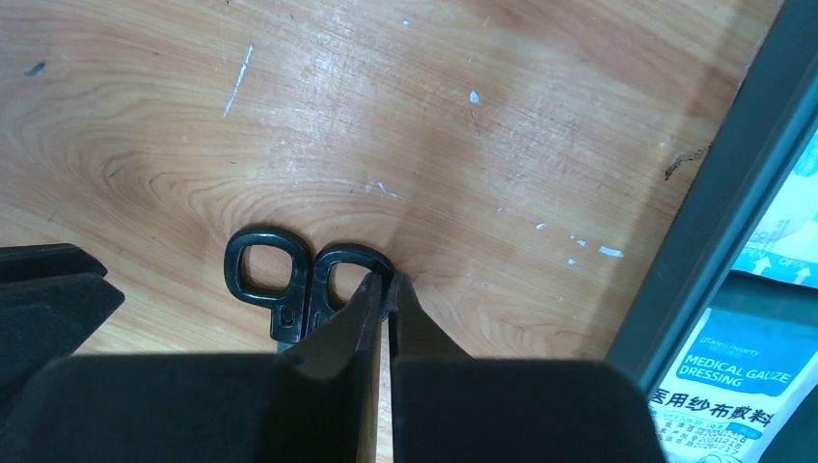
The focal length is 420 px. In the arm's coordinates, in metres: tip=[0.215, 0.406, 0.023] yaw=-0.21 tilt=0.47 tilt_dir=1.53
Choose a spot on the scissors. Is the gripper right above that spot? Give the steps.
Scissors: pixel (302, 306)
Where the gripper would land: (389, 279)
Gap right in the image: about -0.032 m
Gap up in the image: about -0.011 m
Image right, in the arm's axes = (cos(yaw), sin(yaw)) = (cos(-0.21), sin(-0.21)) = (0.978, -0.208)
Image up, in the arm's axes = (-sin(yaw), cos(yaw)) = (0.208, 0.978)
Move = gap right * image right + gap up * image up = -0.032 * (0.978, -0.208) + (-0.011) * (0.208, 0.978) = (-0.034, -0.004) m
Goal = tip + move = (0.215, 0.406) + (-0.034, -0.004) = (0.181, 0.402) m
Length of the move = sqrt((-0.034)^2 + (-0.004)^2) = 0.034 m
Lined up (within 0.02 m)? 0.034 >= 0.02, so no
